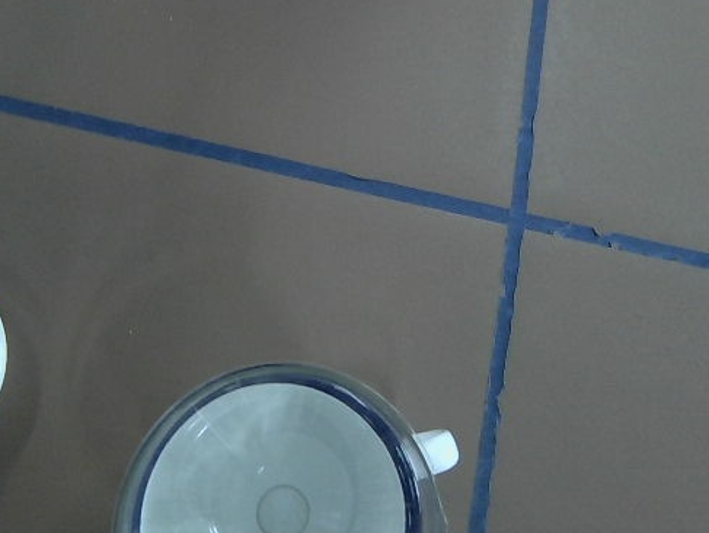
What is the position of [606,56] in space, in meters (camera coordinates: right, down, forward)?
(0.160, -0.134, 0.430)

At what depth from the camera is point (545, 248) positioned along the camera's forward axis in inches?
15.59

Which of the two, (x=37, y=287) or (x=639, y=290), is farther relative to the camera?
(x=639, y=290)

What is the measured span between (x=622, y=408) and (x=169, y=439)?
25.5 centimetres

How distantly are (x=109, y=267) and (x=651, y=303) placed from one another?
1.004 feet

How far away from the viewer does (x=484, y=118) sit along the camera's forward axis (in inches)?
16.06

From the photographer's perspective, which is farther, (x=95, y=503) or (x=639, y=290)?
(x=639, y=290)

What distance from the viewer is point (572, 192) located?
406mm

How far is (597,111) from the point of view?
1.379 ft

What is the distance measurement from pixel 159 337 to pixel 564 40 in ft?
1.002

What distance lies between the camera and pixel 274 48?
0.397 metres

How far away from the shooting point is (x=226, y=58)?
0.392 metres

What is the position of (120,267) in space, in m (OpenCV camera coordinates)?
(-0.125, 0.000, 0.359)

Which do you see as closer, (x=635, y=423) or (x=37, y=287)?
(x=37, y=287)

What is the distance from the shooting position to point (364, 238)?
381 mm

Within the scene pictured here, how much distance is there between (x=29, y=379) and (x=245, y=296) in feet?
0.381

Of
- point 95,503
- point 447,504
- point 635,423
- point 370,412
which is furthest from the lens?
point 635,423

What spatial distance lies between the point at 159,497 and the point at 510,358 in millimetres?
208

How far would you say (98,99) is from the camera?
0.376 meters

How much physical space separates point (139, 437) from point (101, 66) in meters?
0.207

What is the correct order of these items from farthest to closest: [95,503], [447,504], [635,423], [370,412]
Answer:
[635,423] → [447,504] → [95,503] → [370,412]

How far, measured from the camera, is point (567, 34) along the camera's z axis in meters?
0.429

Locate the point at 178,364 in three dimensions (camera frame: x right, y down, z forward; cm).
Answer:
(-9.2, 5.1, 35.3)
